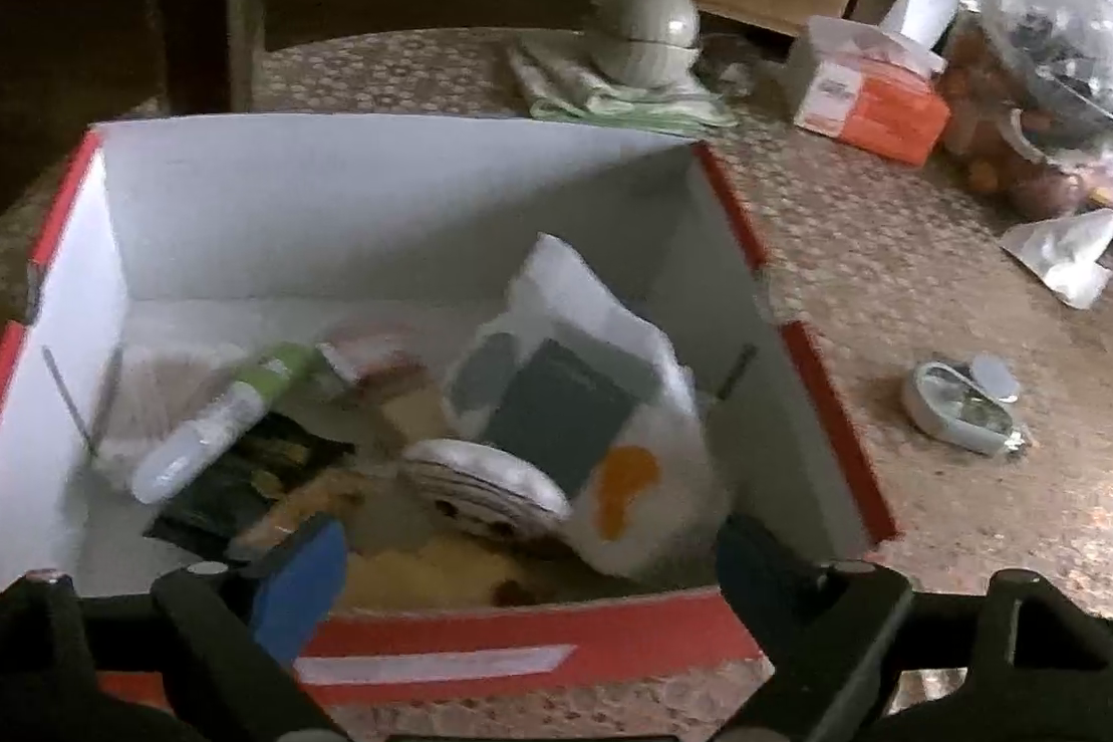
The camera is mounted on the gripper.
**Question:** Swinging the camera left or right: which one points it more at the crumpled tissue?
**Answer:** right

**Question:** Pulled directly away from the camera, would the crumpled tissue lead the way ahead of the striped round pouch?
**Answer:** yes

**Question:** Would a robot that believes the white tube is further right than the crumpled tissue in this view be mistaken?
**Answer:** yes

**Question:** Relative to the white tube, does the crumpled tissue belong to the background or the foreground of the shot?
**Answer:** the background

